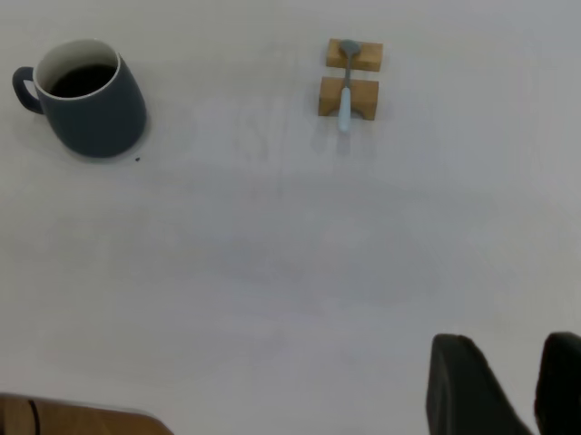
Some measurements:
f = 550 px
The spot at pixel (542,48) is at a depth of 0.634 m.
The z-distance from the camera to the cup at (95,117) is 0.507 m.
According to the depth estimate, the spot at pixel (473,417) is 0.087 m from the camera.
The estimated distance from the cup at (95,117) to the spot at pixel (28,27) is 0.233 m.
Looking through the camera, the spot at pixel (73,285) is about 0.492 m away.
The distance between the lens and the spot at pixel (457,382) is 0.099 m.
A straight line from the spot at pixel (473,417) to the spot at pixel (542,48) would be 0.648 m long.
